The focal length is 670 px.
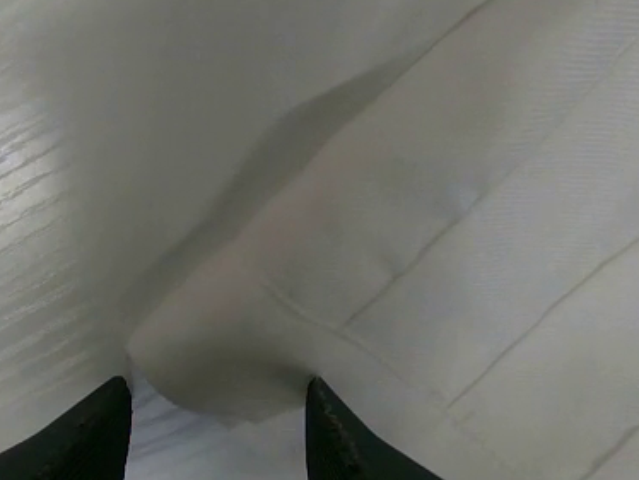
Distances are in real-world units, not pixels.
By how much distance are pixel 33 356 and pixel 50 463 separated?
0.180ft

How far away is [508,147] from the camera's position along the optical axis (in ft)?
0.461

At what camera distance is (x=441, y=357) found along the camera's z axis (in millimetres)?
154

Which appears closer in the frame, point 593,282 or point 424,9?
point 424,9

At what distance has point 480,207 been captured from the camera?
14.4cm

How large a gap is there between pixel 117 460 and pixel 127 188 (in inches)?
2.07

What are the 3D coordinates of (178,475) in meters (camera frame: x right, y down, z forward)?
(-0.033, 0.056, 0.152)

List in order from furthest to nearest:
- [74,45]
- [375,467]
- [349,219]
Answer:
1. [349,219]
2. [74,45]
3. [375,467]

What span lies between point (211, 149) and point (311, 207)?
0.076 ft

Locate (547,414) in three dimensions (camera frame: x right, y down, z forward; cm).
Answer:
(5.5, 4.2, 16.5)

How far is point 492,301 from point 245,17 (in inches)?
3.11

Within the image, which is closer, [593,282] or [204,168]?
[204,168]

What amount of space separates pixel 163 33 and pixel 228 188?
31mm

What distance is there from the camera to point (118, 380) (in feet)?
0.445

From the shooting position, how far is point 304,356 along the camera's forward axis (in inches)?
5.83

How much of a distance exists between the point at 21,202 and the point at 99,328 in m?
0.031

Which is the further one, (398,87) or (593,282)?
(593,282)

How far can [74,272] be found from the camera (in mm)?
132

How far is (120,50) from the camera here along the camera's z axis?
121 mm

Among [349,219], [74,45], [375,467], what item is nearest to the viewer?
[375,467]

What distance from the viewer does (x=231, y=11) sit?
12.3 cm

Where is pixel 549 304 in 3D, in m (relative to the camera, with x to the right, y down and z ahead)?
(0.050, 0.015, 0.154)

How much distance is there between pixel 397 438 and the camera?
6.28 inches
